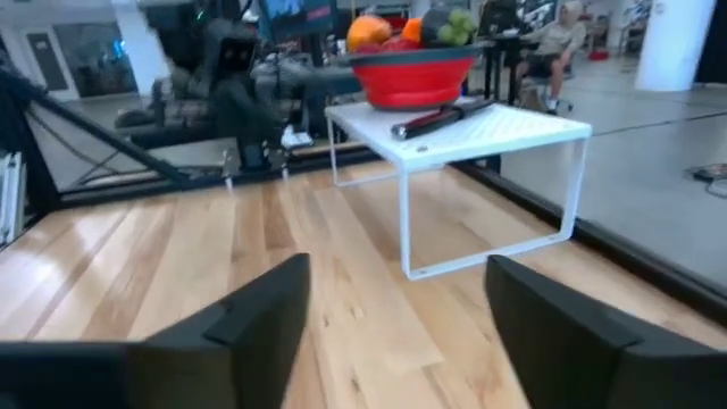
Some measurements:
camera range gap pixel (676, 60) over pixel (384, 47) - 393.0 cm
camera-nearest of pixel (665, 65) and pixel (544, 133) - pixel (544, 133)
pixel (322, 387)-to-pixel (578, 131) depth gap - 9.5 cm
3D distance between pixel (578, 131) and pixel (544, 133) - 4.0 cm
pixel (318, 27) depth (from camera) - 97.4 cm
